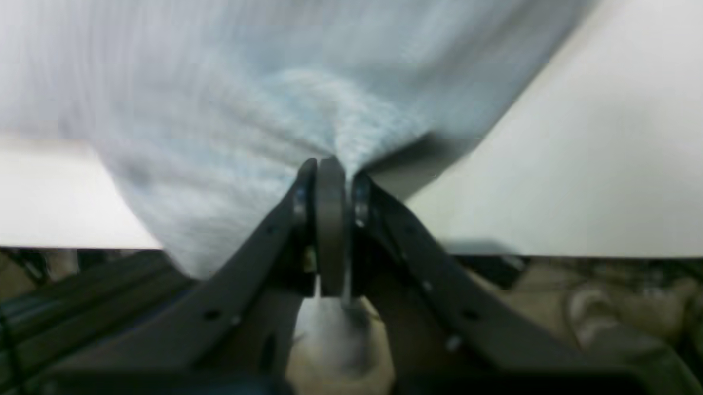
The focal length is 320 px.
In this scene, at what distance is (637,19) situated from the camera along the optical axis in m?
0.104

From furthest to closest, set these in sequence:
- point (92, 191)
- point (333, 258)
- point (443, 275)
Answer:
point (92, 191) > point (333, 258) > point (443, 275)

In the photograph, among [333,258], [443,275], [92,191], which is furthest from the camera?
[92,191]

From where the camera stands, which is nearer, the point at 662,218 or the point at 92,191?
the point at 662,218

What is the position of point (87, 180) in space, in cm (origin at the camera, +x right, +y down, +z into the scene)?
(-13.4, -0.9, 16.7)

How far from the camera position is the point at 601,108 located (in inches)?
4.44

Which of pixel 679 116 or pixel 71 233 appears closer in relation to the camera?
pixel 679 116

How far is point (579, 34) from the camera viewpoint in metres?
0.110

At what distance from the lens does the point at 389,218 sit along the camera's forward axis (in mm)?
86

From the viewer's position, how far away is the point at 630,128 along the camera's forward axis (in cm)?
11.1

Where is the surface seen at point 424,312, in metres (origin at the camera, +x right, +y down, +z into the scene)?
(0.014, 0.022, 0.062)

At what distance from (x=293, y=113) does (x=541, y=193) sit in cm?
10.1

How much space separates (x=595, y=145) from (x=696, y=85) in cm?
3.4

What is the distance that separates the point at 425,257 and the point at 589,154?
90mm

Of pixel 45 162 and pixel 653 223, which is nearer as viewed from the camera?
pixel 653 223

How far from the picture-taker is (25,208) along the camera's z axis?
18.0 centimetres

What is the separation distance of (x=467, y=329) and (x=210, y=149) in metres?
0.119

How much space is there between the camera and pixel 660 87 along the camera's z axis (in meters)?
0.106

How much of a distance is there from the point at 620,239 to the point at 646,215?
0.012 meters

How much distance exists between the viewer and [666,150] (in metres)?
0.110

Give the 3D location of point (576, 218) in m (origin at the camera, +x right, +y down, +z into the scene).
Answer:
(0.087, 0.008, 0.122)

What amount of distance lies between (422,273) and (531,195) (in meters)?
0.085

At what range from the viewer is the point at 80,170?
6.57 inches
